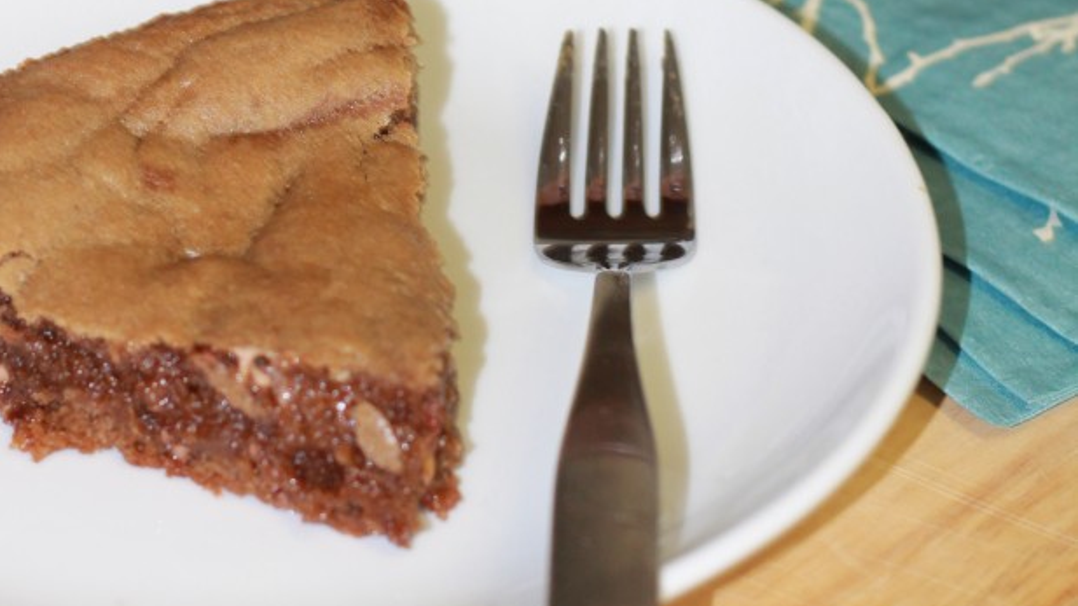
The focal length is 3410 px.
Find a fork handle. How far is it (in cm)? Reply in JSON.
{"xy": [607, 502], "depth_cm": 54.5}
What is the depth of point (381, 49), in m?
0.627
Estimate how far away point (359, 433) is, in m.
0.558
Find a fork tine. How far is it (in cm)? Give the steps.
Position in the image: (677, 147)
Endpoints: (670, 32), (684, 238)
Apparent size = sqrt((684 - 670)**2 + (238 - 32)**2) = 206 px
Physical size ~ 3.8 cm
Distance = focal length * physical size / apparent size = 3410 * 3.8 / 206 = 62.9 cm
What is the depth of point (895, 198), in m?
0.607
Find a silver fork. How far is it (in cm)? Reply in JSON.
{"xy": [610, 364], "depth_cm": 57.7}
